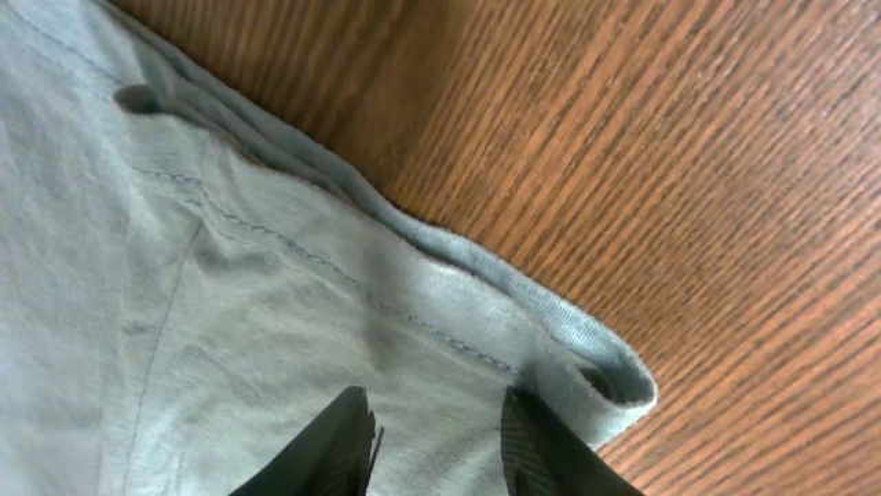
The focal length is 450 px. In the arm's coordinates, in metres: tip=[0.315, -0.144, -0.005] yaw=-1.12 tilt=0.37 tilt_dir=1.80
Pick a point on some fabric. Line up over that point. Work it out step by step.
Fabric: at (225, 287)
Where the gripper would land: (446, 391)
Gap right in the picture ≈ -0.061 m
Gap up in the picture ≈ 0.016 m
Picture right, in the arm's axes = (cos(yaw), sin(yaw)) = (cos(-1.12), sin(-1.12)) = (0.436, -0.900)
Picture up, in the arm's axes = (-sin(yaw), cos(yaw)) = (0.900, 0.436)
Move = gap right · picture right + gap up · picture up = -0.061 · (0.436, -0.900) + 0.016 · (0.900, 0.436) = (-0.012, 0.062) m
Target = tip + move = (0.315, -0.144) + (-0.012, 0.062) = (0.303, -0.082) m
Length of the move = √((-0.012)² + 0.062²) = 0.063 m
Lined up before the move (within 0.02 m)? 0.063 ≥ 0.02, so no
